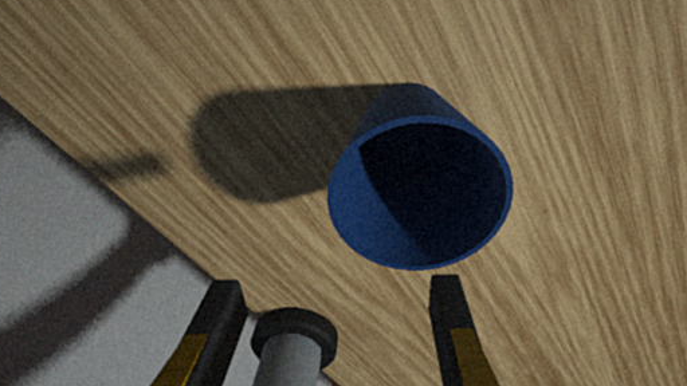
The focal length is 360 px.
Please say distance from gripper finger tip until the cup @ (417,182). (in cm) 14 centimetres
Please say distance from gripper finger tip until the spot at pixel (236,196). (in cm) 20 centimetres
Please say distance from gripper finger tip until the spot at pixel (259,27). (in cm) 18 centimetres
